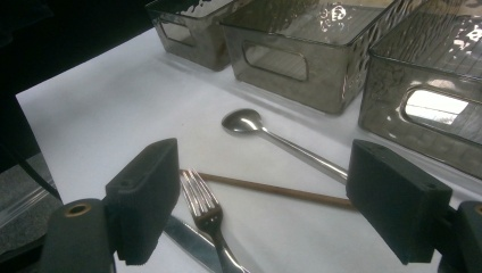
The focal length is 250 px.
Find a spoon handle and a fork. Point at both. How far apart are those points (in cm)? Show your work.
Spoon handle: pixel (310, 157), depth ≈ 22.0 cm
Fork: pixel (202, 204), depth ≈ 20.7 cm
Difference in the image plane ≈ 10.1 cm
Depth difference = 22.0 - 20.7 = 1.3 cm
Total distance = sqrt(difference in the image plane^2 + depth difference^2) = sqrt(10.1^2 + 1.3^2) = 10.2 cm
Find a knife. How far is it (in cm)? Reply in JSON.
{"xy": [191, 241], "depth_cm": 18.5}
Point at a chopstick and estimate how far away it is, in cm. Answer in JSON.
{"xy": [323, 199], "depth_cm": 18.8}
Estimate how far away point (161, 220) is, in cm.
8.1
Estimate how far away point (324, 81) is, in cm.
22.6
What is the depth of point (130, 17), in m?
1.032
